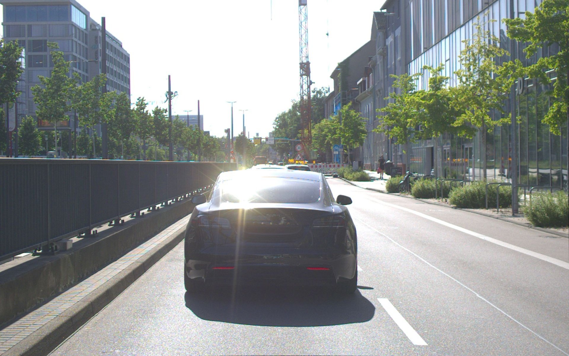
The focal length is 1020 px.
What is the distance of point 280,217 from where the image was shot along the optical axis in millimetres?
10470

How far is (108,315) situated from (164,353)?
6.88ft

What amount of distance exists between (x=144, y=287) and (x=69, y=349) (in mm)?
4192

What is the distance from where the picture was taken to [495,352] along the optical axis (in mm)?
8452

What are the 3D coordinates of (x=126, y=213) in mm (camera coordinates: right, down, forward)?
(-2418, 604, 15721)

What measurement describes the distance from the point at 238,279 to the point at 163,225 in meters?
8.80

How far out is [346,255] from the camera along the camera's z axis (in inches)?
417

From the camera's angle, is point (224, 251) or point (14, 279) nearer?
point (14, 279)

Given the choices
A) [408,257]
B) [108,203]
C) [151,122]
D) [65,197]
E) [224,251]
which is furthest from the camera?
[151,122]

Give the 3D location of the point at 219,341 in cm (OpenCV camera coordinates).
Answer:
(-55, 143, 875)

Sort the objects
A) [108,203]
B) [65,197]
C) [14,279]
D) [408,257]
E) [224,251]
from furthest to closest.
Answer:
[408,257]
[108,203]
[65,197]
[224,251]
[14,279]

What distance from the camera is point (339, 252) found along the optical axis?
10585mm

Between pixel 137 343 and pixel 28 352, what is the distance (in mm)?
1429

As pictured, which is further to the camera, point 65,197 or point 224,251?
point 65,197

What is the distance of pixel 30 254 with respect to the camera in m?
9.71

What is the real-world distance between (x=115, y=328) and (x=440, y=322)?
3150 mm

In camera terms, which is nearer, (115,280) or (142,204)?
(115,280)

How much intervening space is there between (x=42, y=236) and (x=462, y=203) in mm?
27480

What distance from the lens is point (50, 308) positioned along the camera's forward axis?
31.0ft

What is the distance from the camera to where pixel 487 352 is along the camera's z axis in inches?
331

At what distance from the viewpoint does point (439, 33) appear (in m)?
69.2

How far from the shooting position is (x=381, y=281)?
13122 mm

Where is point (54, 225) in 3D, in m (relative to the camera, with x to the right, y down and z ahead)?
(-2.42, 0.54, 10.77)
